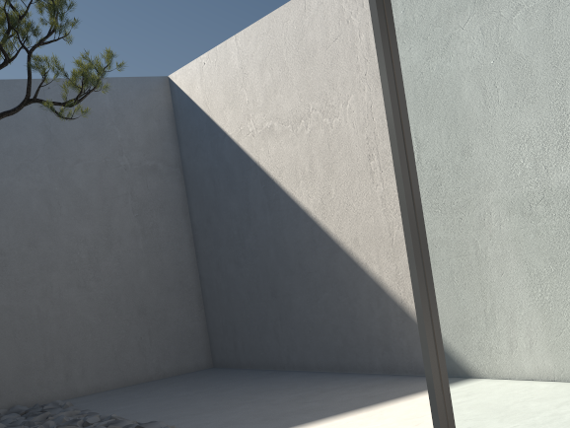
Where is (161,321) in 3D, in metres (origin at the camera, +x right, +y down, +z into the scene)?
(-1.13, 0.97, 7.85)

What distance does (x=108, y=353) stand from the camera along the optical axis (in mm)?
7536

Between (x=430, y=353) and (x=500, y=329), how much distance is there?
0.23 metres

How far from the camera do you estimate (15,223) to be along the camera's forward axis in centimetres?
725

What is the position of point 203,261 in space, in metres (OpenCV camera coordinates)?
(-0.75, 0.44, 8.01)

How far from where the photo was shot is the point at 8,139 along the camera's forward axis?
24.0ft

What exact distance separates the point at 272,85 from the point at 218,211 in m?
1.40

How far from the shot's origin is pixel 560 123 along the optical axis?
7.00ft

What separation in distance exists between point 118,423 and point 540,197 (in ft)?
12.9

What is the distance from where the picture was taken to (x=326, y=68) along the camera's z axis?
20.4ft

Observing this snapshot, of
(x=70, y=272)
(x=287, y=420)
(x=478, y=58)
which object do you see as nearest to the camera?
(x=478, y=58)

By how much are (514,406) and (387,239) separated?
3.93 m

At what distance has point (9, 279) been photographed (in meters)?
7.15

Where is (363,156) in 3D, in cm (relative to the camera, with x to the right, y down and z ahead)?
(53, -39, 598)

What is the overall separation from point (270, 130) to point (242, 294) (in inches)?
59.0

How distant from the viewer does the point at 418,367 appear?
571 cm

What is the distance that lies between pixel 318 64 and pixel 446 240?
456cm

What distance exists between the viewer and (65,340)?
289 inches

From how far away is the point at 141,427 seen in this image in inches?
199

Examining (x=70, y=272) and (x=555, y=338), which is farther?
(x=70, y=272)

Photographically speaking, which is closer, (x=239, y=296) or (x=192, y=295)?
(x=239, y=296)

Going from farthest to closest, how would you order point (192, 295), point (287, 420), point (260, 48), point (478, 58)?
point (192, 295) > point (260, 48) > point (287, 420) > point (478, 58)

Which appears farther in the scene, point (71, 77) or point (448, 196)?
point (71, 77)
